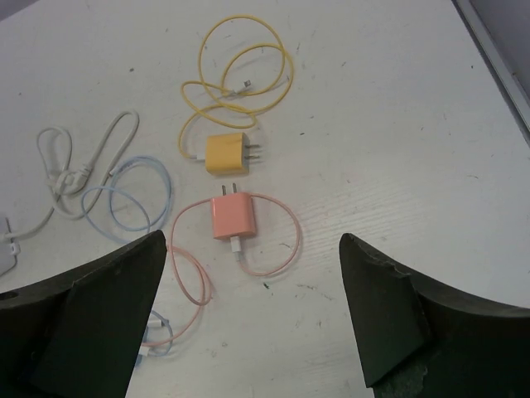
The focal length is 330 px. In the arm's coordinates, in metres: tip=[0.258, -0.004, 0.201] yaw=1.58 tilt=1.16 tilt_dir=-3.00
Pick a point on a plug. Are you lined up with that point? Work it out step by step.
Plug: pixel (227, 157)
Going straight down, the gripper lands at: (314, 266)
Gap right in the picture ≈ -0.084 m
Gap up in the picture ≈ 0.114 m
Picture right, in the arm's axes = (cos(yaw), sin(yaw)) = (cos(1.58), sin(1.58)) = (-0.009, 1.000)
Picture up, in the arm's axes = (-sin(yaw), cos(yaw)) = (-1.000, -0.009)
Move = gap right * picture right + gap up * picture up = -0.084 * (-0.009, 1.000) + 0.114 * (-1.000, -0.009) = (-0.113, -0.085) m
New position = tip + move = (0.258, -0.004) + (-0.113, -0.085) = (0.145, -0.089) m
Length of the move = sqrt((-0.113)^2 + (-0.085)^2) = 0.141 m
Lined up (within 0.02 m)? 0.141 >= 0.02, so no
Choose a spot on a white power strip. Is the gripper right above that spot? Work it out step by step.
White power strip: pixel (10, 249)
Going straight down, the gripper lands at: (314, 266)
Gap right in the picture ≈ -0.407 m
Gap up in the picture ≈ 0.027 m
Picture right, in the arm's axes = (cos(yaw), sin(yaw)) = (cos(1.58), sin(1.58)) = (-0.009, 1.000)
Picture up, in the arm's axes = (-sin(yaw), cos(yaw)) = (-1.000, -0.009)
Move = gap right * picture right + gap up * picture up = -0.407 * (-0.009, 1.000) + 0.027 * (-1.000, -0.009) = (-0.023, -0.407) m
New position = tip + move = (0.258, -0.004) + (-0.023, -0.407) = (0.235, -0.411) m
Length of the move = sqrt((-0.023)^2 + (-0.407)^2) = 0.408 m
Lined up (within 0.02 m)? 0.408 >= 0.02, so no
